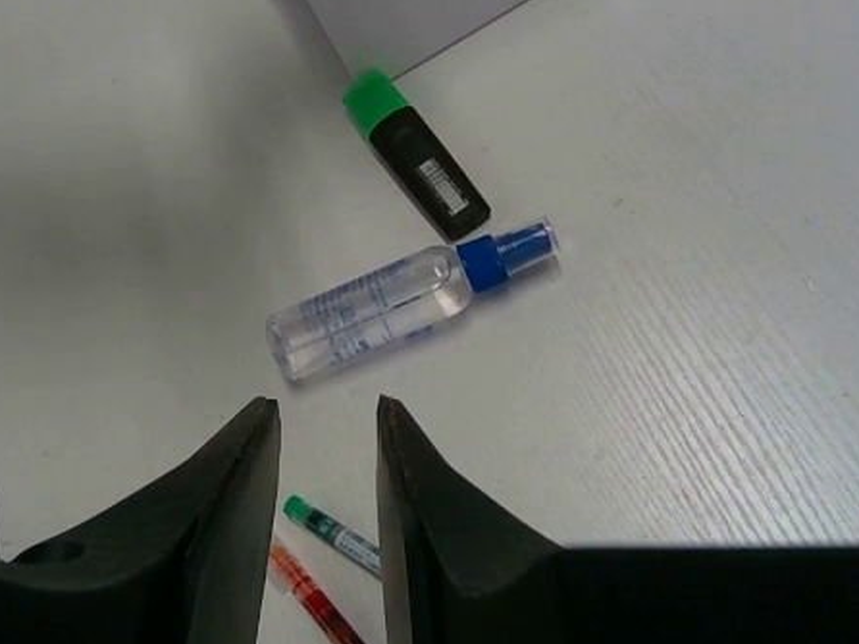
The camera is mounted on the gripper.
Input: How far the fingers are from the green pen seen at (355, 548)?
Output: 17.4 centimetres
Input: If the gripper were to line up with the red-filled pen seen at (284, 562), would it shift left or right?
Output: left
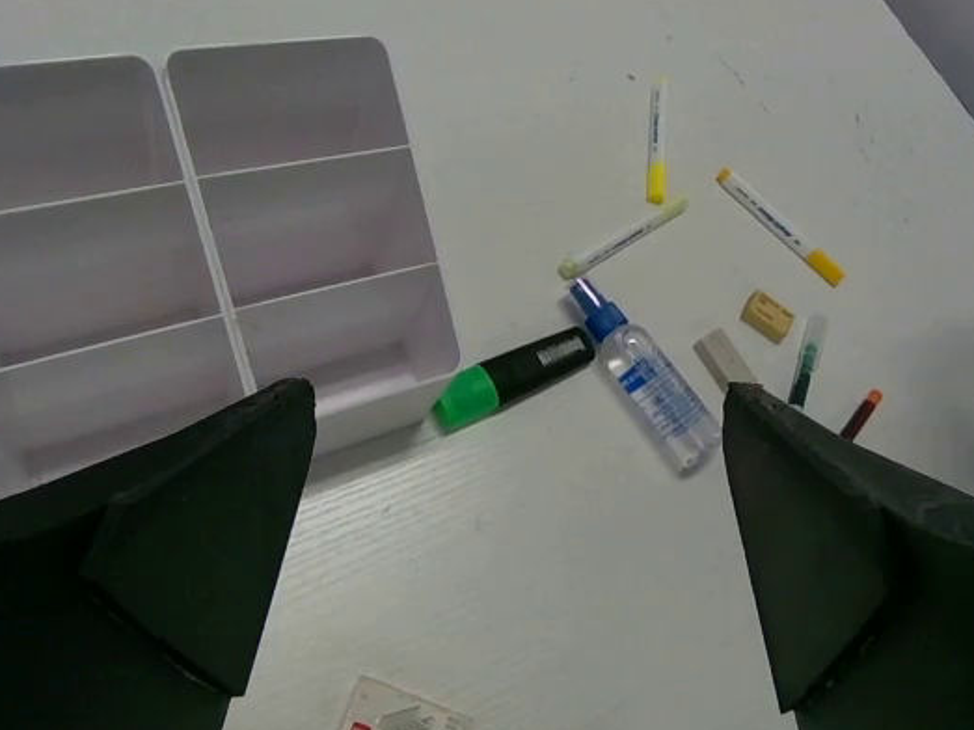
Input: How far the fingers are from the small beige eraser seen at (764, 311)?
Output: 38.9 centimetres
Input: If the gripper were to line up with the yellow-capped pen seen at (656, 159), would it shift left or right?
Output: right
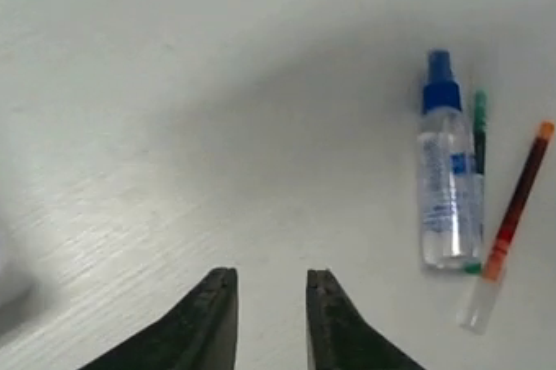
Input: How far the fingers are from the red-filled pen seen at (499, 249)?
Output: 26.7 centimetres
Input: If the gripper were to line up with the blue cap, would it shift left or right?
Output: right
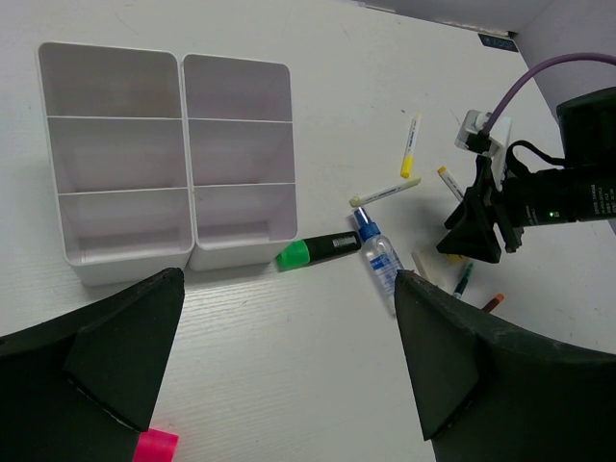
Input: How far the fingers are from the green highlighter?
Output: 25.8 centimetres
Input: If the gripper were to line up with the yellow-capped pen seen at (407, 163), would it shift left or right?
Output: right
